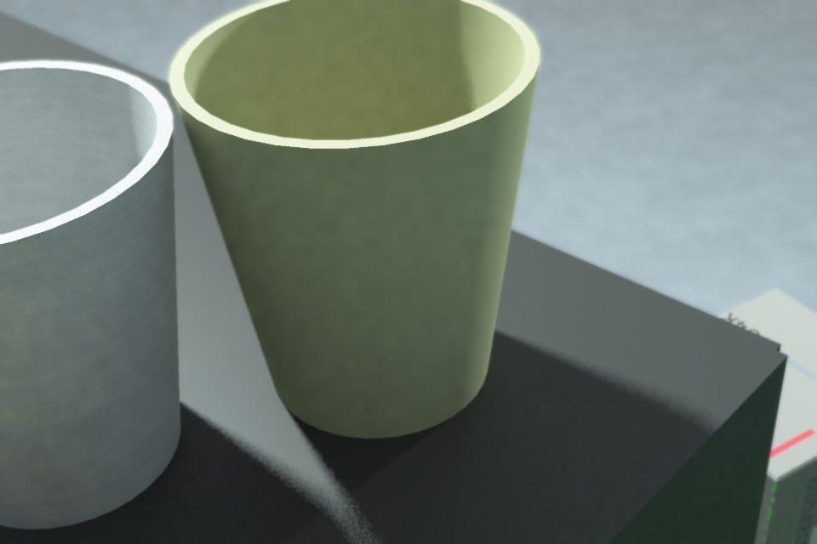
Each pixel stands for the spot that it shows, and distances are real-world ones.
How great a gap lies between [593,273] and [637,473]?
77 millimetres

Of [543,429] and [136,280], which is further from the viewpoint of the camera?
[543,429]

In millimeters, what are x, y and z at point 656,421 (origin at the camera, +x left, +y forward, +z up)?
(-58, 279, -35)

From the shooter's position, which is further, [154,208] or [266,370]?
[266,370]

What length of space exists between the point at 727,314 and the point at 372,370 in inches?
8.77

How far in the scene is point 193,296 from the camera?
329 mm

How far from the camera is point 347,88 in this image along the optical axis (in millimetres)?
292

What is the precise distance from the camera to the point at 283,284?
0.821ft

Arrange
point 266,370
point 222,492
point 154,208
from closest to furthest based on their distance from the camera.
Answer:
point 154,208
point 222,492
point 266,370

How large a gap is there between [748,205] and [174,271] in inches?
75.06

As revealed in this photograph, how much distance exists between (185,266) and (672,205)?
5.903 feet

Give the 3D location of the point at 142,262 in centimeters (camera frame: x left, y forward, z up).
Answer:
(5.2, 23.3, 0.2)

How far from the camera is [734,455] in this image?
29.2cm

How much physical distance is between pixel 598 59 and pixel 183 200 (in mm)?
2261

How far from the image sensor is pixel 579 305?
31.7 centimetres

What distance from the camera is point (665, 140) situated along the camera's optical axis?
2241 millimetres

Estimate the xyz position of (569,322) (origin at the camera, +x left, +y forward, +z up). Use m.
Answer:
(-0.042, 0.311, -0.013)

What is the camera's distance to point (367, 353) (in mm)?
259

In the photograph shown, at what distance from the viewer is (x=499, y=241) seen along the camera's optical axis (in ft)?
0.85

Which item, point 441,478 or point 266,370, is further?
point 266,370

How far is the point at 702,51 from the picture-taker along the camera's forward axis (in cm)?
254.3

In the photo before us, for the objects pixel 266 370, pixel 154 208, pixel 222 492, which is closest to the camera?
pixel 154 208

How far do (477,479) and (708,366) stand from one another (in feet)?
0.23
